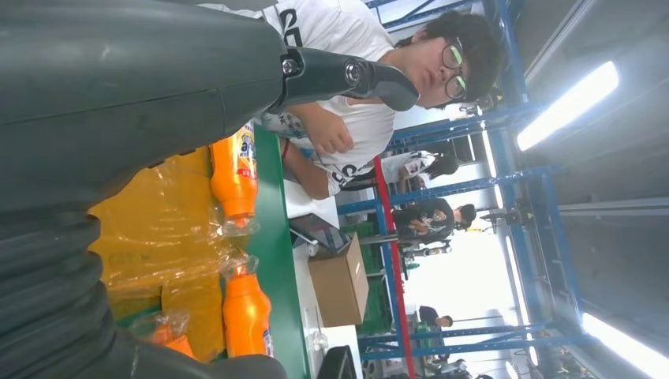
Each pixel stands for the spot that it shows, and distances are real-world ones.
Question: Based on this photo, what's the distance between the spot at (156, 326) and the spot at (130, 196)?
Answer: Approximately 15.6 cm.

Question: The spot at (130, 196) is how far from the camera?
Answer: Approximately 40.7 cm.

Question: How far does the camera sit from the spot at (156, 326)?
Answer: Approximately 38.4 cm.

